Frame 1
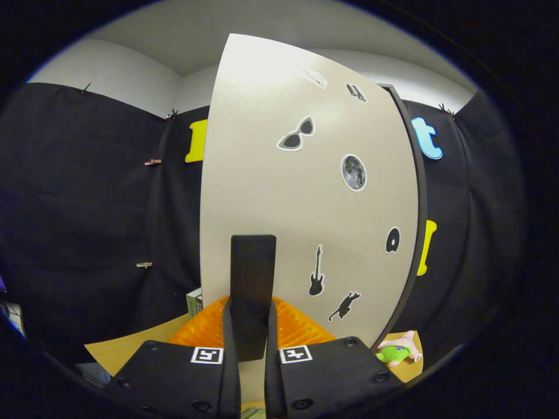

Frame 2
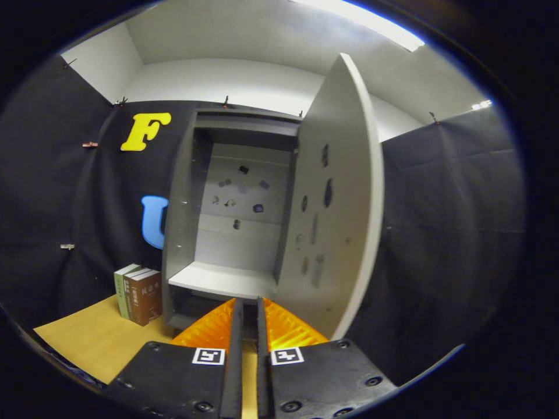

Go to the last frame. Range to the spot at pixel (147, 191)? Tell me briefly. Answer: Roughly 75.4 cm.
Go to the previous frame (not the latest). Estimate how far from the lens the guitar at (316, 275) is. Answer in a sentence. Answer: The camera is 15.5 cm from the guitar at (316, 275).
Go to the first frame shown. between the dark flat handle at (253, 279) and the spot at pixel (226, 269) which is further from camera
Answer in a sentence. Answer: The spot at pixel (226, 269) is the more distant one.
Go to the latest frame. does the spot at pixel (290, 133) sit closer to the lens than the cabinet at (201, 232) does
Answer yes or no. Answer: yes
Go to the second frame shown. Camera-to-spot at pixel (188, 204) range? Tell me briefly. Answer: Roughly 58.5 cm.
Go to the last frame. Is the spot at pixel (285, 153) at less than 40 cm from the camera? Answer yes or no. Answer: no
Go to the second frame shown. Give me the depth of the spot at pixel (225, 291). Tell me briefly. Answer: Somewhere near 44.4 cm.
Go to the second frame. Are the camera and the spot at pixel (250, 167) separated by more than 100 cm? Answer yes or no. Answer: no
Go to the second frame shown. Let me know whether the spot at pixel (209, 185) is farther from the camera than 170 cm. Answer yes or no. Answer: no
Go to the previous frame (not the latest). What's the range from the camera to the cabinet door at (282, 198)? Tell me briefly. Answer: Estimated at 15.1 cm.
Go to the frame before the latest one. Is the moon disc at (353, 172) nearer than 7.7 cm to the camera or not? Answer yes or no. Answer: no
